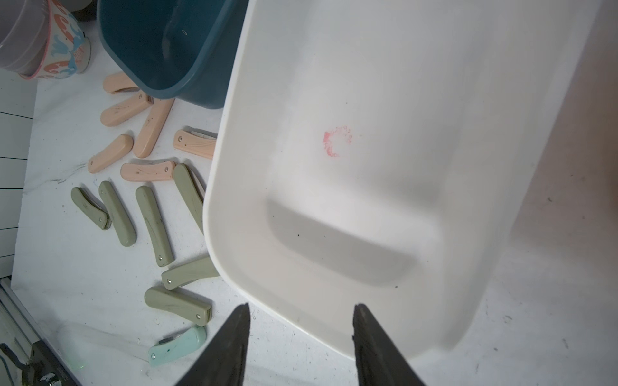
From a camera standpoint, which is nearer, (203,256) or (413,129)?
(413,129)

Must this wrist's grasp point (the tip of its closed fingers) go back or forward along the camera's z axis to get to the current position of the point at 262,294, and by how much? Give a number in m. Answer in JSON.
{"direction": "forward", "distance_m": 0.052}

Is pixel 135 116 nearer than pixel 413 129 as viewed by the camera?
No

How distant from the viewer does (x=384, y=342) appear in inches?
2.77

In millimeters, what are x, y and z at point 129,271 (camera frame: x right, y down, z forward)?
(-229, 98, 288)

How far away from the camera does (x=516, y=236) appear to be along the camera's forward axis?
0.435ft

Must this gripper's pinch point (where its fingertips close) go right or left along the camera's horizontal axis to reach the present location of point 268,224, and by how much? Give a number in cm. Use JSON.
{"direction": "left", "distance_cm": 3.1}

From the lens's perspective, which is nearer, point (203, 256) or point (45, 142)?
point (203, 256)

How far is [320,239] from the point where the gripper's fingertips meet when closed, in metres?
0.091

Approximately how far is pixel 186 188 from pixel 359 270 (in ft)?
0.631

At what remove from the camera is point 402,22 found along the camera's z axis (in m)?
0.159

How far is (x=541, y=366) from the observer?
129mm

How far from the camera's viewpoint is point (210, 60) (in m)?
0.159

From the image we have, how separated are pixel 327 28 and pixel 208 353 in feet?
0.704

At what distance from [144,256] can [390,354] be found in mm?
311

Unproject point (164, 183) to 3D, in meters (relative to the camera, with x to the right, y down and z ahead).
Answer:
(-0.165, -0.010, 0.262)

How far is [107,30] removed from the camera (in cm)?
20.4

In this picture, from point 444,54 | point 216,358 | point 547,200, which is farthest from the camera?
point 444,54

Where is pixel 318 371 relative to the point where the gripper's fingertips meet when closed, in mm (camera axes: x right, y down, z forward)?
(15, 92, 89)

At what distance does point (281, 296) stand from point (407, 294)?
0.090 metres

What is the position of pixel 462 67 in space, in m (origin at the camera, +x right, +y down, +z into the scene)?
(0.109, -0.079, 0.145)

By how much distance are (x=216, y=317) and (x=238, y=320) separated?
0.591ft

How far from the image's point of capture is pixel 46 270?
0.378 meters

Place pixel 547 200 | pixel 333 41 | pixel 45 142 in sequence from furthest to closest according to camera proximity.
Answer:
pixel 45 142 > pixel 333 41 > pixel 547 200

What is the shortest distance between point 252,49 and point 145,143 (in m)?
0.201

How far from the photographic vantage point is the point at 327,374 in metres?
0.182

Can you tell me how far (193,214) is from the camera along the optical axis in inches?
9.09
